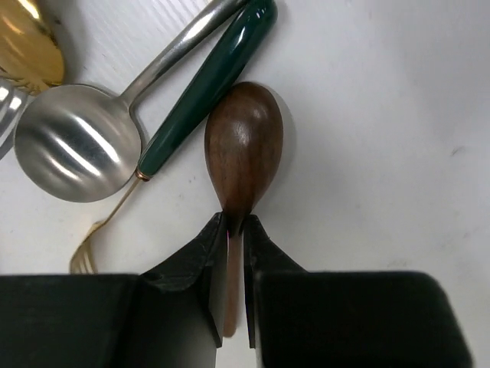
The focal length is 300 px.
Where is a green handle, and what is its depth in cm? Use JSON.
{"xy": [240, 40], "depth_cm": 10.3}
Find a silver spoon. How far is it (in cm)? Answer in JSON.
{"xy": [77, 138], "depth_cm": 12.2}
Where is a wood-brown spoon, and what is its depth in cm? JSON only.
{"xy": [243, 128], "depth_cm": 11.2}
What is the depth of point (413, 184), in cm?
12.9
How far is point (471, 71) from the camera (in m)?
0.103
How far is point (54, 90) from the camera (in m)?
0.117
